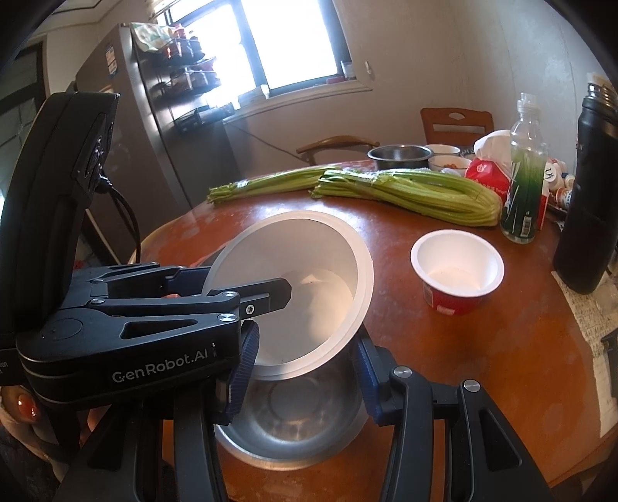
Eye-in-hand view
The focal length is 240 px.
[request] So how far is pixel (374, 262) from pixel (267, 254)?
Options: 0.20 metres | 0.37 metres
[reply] 0.20 metres
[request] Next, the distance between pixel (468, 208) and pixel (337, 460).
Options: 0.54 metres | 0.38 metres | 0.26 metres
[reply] 0.38 metres
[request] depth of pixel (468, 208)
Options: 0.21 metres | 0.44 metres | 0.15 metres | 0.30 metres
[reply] 0.30 metres
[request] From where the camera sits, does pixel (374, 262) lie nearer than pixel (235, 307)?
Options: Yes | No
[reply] No
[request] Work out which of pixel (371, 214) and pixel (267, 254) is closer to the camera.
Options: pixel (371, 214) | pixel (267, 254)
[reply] pixel (267, 254)
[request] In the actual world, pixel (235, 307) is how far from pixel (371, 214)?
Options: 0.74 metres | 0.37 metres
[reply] 0.37 metres
